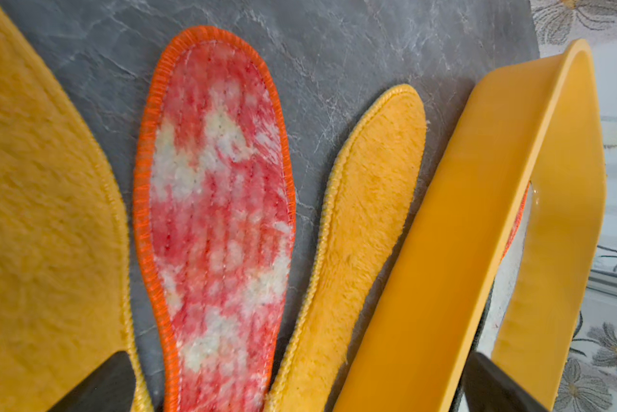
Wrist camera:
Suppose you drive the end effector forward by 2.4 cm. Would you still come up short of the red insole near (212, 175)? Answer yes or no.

Yes.

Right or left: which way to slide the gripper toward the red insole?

left

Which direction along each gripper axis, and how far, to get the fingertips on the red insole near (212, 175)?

3.7 cm to the left; 3.2 cm up; 6.0 cm forward.

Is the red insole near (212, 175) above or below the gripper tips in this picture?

Above.

